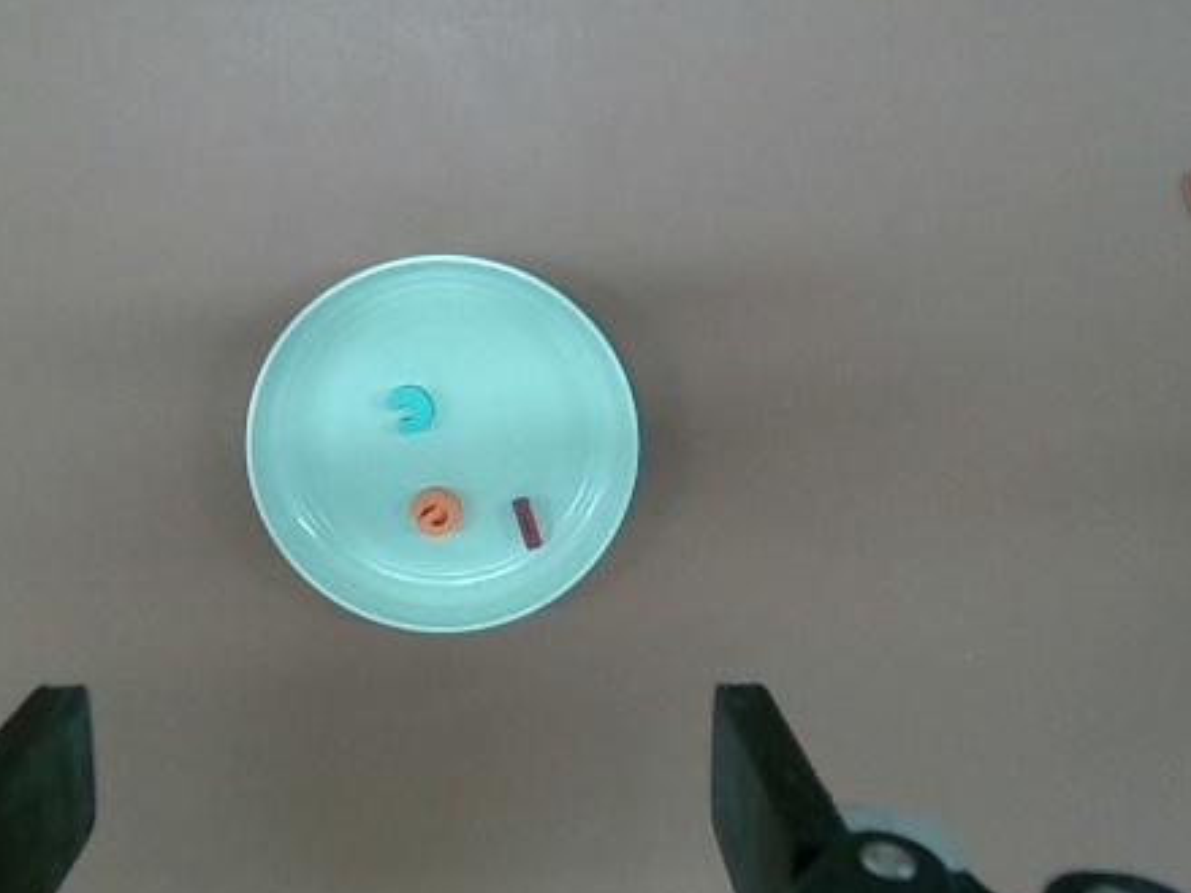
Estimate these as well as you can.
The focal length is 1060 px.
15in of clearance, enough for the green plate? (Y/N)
Y.
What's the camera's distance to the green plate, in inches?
About 21.1in.
